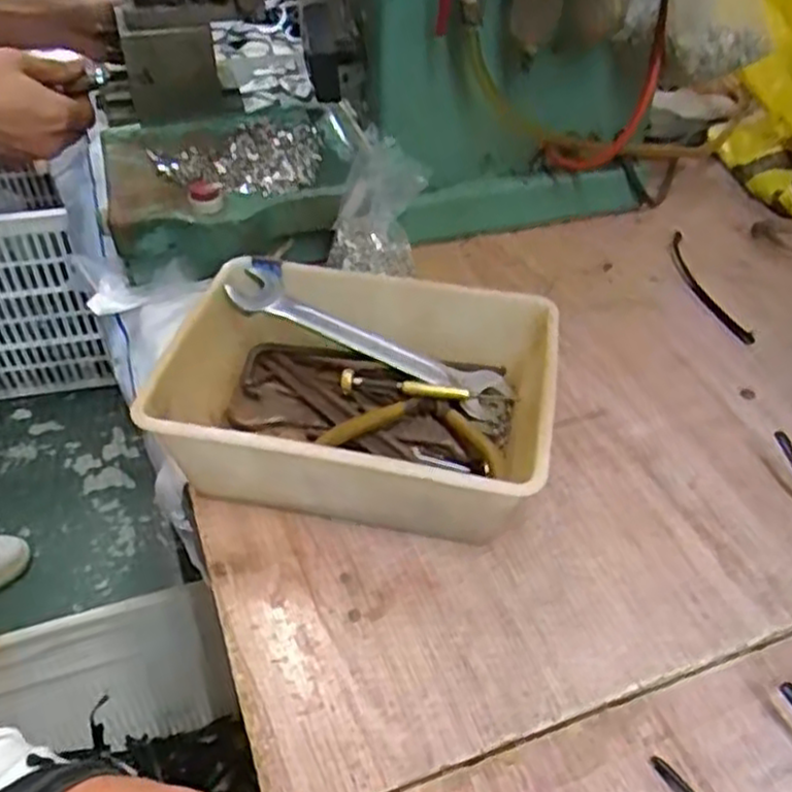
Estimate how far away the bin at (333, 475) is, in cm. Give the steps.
Endpoints: (131, 405), (549, 465)
Physical size ≈ 23.5 cm
Apparent size = √((549 - 131)² + (465 - 405)²) = 422 px
Focal length ≈ 770 px
Depth = focal length × physical size / apparent size = 770 × 23.5 / 422 = 42.9 cm
